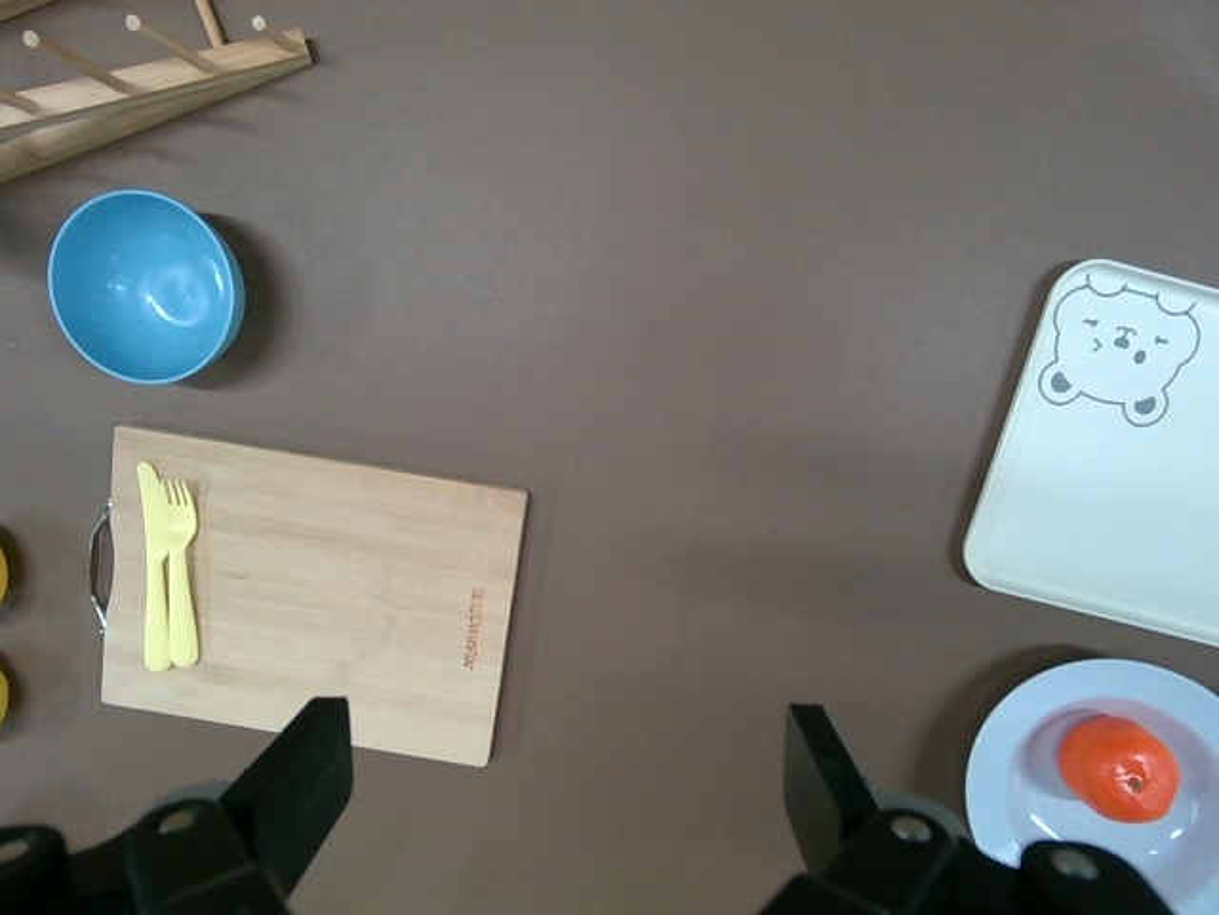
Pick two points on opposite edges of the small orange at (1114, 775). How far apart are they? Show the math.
Actual size ~ 7.4 cm
Edge pixels: (1091, 805), (1149, 732)
Apparent size = sqrt((1149 - 1091)**2 + (805 - 732)**2) = 93 px
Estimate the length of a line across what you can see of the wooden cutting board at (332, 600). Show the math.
Actual size ~ 32.5 cm
Edge pixels: (114, 565), (507, 629)
Apparent size = sqrt((507 - 114)**2 + (629 - 565)**2) = 398 px
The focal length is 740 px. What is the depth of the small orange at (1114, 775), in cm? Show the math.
Depth = focal length * actual size / apparent size = 740 * 7.4 / 93 = 58.9 cm
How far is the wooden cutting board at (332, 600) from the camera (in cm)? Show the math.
Depth = focal length * actual size / apparent size = 740 * 32.5 / 398 = 60.4 cm
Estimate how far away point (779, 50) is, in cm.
53.8
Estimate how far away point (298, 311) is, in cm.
57.3
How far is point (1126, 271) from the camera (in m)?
0.555
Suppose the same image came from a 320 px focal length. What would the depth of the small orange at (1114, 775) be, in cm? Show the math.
Depth = focal length * actual size / apparent size = 320 * 7.4 / 93 = 25.5 cm
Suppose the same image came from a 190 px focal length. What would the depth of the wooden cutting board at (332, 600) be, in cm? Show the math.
Depth = focal length * actual size / apparent size = 190 * 32.5 / 398 = 15.5 cm
